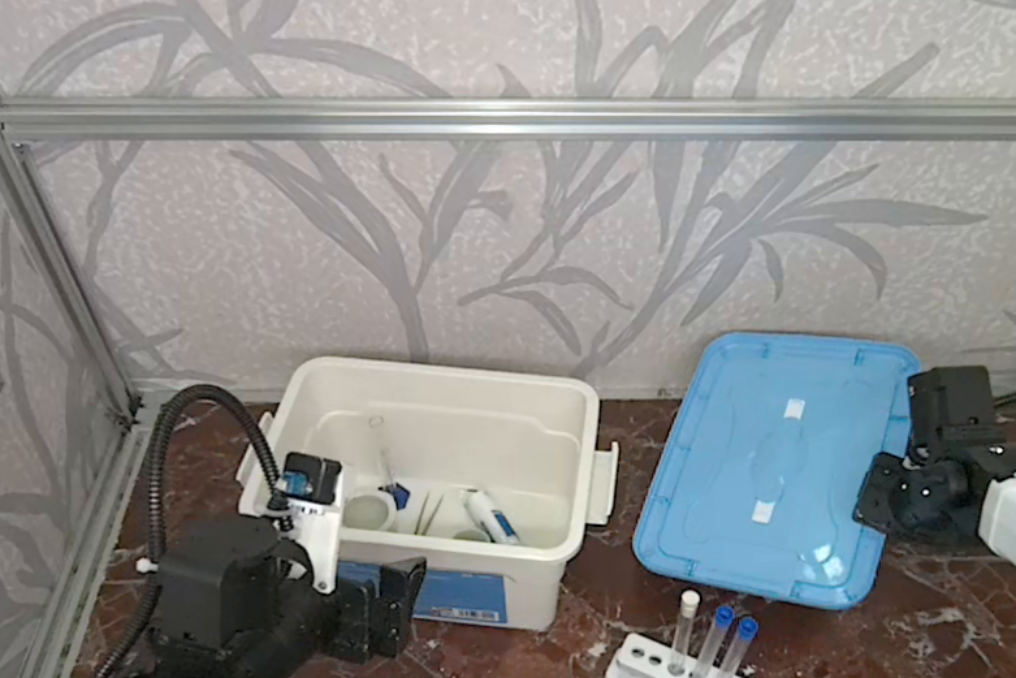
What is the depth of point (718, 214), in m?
1.097
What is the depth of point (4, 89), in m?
0.958
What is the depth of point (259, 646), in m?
0.603
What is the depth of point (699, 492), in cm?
105.5
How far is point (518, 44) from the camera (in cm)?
93.9
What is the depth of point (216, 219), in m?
1.084
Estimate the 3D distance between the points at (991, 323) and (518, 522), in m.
0.665
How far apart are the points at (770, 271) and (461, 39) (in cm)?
45.3
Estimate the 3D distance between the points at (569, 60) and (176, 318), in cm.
58.1
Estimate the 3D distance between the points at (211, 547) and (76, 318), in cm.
72.4
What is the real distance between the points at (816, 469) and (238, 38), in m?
0.729
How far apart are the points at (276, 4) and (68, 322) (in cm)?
47.2
